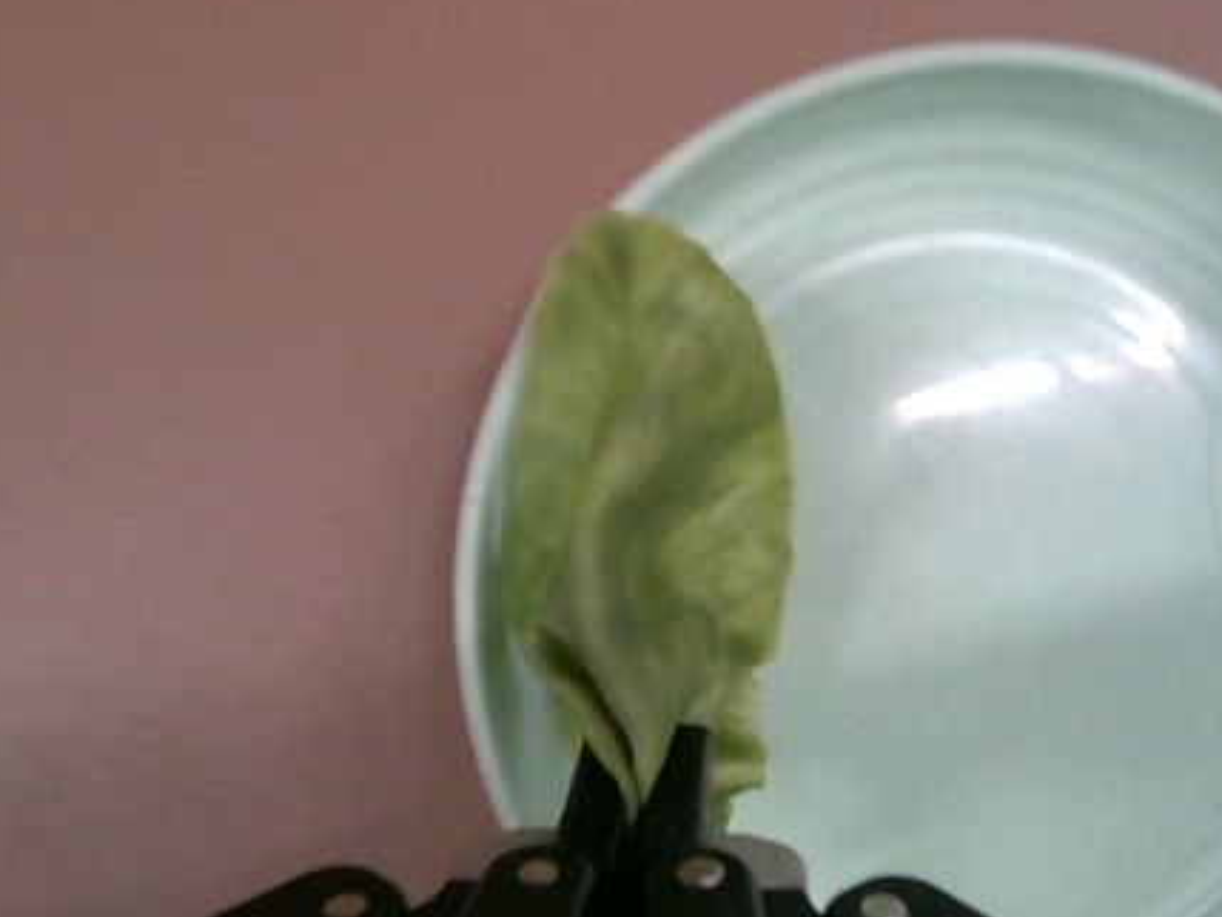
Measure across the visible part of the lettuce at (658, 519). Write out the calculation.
Real size ≈ 4.8 cm
Edges: (503, 499), (791, 537)
Size in pixels = √((791 − 503)² + (537 − 499)²) = 290 px
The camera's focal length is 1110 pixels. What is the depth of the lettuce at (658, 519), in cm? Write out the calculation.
Depth = focal length × real size ÷ size in pixels = 1110 × 4.8 ÷ 290 = 18.4 cm
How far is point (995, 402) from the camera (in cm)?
20.4
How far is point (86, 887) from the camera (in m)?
0.197
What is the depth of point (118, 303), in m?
0.207
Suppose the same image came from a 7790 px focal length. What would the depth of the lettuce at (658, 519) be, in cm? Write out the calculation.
Depth = focal length × real size ÷ size in pixels = 7790 × 4.8 ÷ 290 = 128.9 cm
